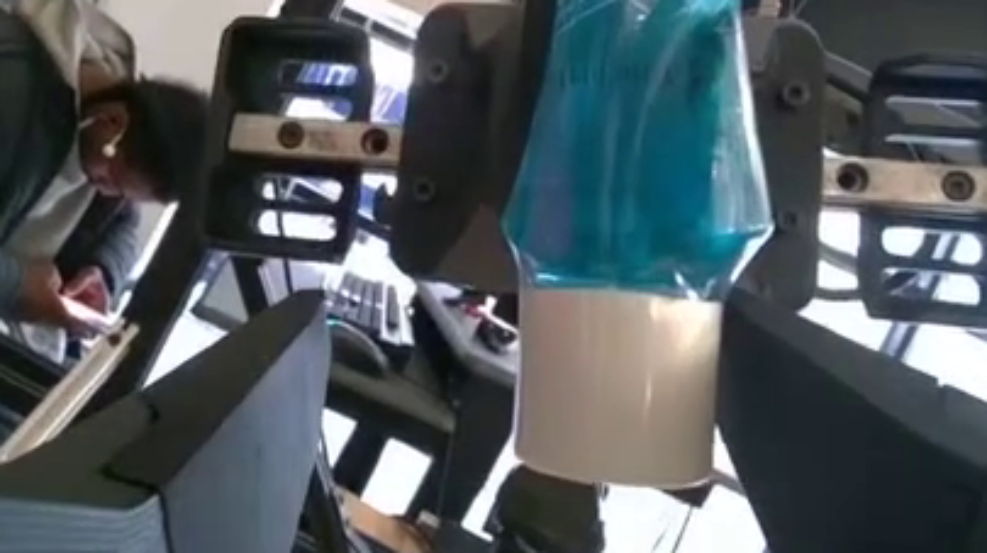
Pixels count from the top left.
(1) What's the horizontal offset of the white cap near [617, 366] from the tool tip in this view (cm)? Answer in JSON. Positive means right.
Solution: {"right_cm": 0.9}
